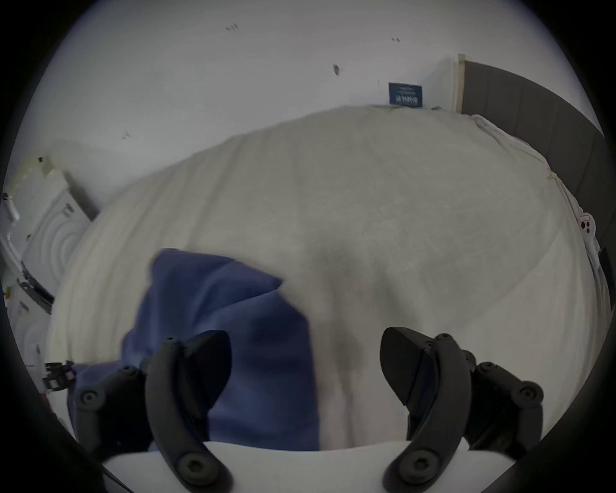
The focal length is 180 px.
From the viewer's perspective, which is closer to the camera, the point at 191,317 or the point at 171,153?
the point at 191,317

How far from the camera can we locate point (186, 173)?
438 millimetres

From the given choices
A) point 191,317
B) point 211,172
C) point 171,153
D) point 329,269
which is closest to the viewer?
point 191,317

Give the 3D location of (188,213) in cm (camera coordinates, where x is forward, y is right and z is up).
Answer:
(27.5, -21.2, 6.0)

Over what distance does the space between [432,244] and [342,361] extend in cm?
13.5

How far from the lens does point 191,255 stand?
0.533 feet

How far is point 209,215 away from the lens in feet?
0.827

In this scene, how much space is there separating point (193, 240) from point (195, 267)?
9.3 centimetres

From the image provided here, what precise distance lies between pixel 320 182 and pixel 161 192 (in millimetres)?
473

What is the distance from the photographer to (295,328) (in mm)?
125

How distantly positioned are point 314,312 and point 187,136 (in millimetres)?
872

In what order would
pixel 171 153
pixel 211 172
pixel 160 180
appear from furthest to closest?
1. pixel 171 153
2. pixel 160 180
3. pixel 211 172

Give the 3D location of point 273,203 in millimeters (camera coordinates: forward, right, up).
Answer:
(237, -46, 59)

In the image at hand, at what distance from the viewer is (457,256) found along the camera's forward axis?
0.138 m

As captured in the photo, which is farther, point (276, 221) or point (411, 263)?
point (276, 221)

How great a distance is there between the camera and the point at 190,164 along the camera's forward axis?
49.4 centimetres

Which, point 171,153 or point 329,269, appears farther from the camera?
point 171,153

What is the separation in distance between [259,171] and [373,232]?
0.240 m

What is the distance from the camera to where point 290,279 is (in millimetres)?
161

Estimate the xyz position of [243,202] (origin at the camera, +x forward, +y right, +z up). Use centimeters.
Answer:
(25.4, -9.6, 6.5)

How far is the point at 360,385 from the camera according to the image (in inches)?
3.88

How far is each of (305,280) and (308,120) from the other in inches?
22.60

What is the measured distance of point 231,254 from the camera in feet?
0.632
